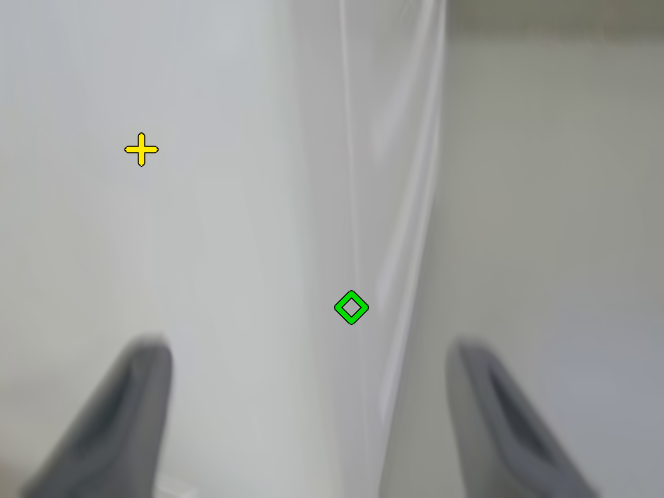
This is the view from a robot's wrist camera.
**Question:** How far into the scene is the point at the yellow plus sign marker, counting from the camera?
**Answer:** roughly 189 millimetres

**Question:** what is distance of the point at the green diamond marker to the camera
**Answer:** roughly 273 millimetres

